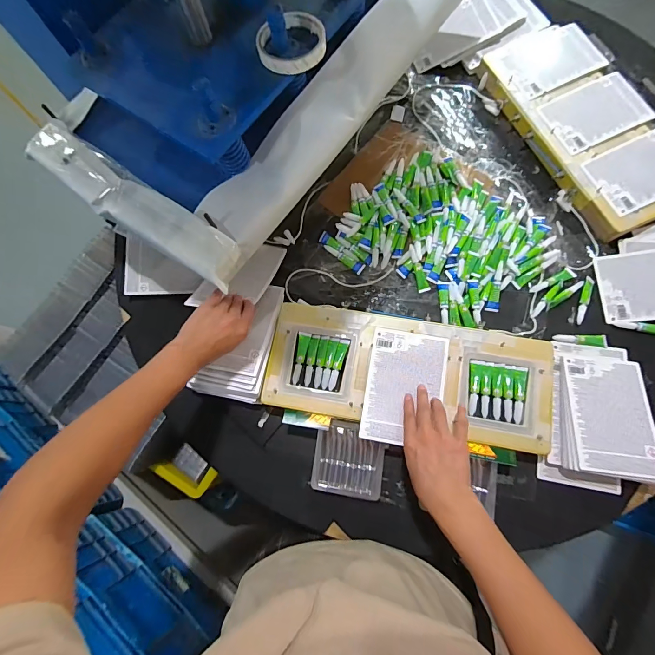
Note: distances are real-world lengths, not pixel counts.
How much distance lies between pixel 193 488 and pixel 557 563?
123.2 cm

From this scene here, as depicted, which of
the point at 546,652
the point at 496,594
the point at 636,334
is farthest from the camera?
the point at 636,334

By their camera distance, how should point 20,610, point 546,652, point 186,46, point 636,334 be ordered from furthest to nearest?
point 636,334
point 186,46
point 546,652
point 20,610

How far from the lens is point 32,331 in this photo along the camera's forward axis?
2.596 feet

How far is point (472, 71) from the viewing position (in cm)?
71.8

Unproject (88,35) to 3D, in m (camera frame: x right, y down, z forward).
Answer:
(-0.319, -0.390, 0.475)

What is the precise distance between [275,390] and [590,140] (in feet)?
2.26

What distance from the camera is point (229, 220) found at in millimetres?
483

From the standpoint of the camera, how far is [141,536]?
2.172ft

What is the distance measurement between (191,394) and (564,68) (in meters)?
0.89

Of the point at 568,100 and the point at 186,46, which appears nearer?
the point at 186,46

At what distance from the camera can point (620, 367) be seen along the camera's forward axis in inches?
21.69

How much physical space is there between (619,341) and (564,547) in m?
1.00

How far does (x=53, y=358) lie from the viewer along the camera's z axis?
29.80 inches

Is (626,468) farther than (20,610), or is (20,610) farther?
(626,468)

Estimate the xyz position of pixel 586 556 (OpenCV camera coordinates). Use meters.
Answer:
(0.843, 0.746, 1.160)

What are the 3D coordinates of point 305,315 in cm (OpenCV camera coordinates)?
(-3.6, -2.0, 57.9)

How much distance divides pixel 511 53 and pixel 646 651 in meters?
1.67

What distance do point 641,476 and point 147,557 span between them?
31.34 inches

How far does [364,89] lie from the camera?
52.4cm

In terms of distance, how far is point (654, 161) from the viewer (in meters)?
0.60

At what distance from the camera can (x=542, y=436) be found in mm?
507
